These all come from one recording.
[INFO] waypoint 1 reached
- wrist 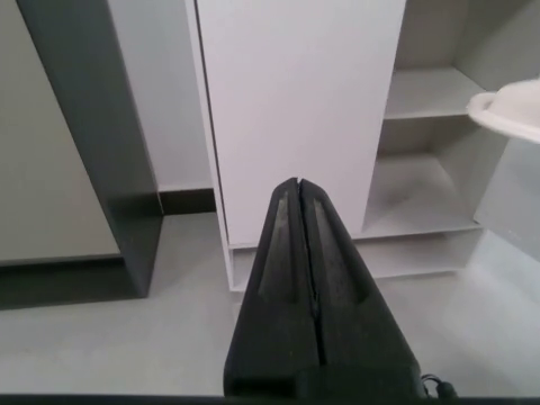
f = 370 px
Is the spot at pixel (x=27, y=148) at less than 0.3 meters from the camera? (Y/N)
N
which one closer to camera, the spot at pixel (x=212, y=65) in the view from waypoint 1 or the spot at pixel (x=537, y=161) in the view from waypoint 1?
spot at pixel (x=212, y=65) in the view from waypoint 1
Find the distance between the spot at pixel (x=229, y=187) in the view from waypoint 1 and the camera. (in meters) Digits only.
0.591
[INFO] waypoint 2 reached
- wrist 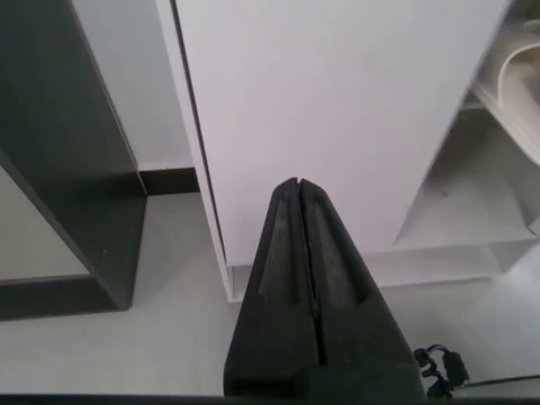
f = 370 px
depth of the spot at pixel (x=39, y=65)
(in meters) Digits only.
0.421
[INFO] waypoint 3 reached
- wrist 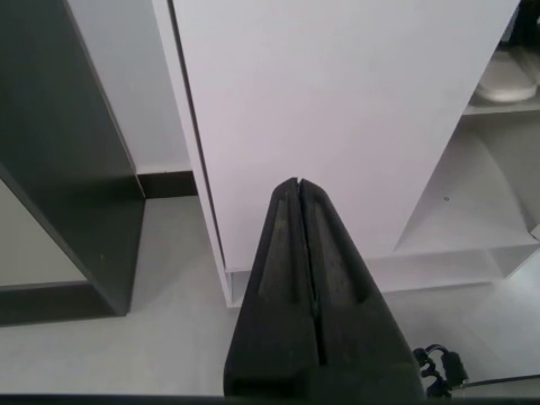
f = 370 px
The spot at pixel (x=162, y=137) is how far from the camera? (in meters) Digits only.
0.688
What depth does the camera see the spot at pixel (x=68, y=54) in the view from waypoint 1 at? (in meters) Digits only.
0.496
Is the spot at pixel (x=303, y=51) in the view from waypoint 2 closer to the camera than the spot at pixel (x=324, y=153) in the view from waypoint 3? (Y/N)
Y
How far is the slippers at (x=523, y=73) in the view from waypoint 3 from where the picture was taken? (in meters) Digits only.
0.440
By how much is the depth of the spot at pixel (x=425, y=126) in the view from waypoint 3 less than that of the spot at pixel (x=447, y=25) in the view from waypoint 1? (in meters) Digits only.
0.339
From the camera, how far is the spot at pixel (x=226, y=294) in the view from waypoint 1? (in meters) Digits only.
0.762
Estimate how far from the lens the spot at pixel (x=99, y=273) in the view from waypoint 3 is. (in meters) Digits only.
0.533
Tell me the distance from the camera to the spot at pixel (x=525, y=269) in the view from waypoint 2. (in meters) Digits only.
0.687
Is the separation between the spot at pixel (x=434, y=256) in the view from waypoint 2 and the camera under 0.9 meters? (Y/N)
Y
